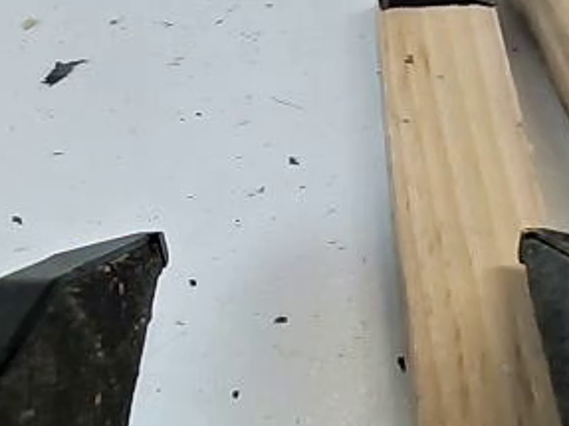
Query: The short crossbar at x=456, y=193 is how far from the spot at pixel x=50, y=26?
Result: about 11.1 cm
Query: What's the distance to the short crossbar at x=456, y=193 from the camera position?
Result: about 10.8 cm
Query: Taking 30 cm as the threshold, is the spot at pixel x=262, y=373 beyond it from the camera? (Y/N)
Result: N
Query: Farther one, the spot at pixel x=357, y=2 or the spot at pixel x=10, y=254?
Result: the spot at pixel x=357, y=2
Query: How far away from the viewer does the spot at pixel x=50, y=26 sit?
Result: about 15.6 cm
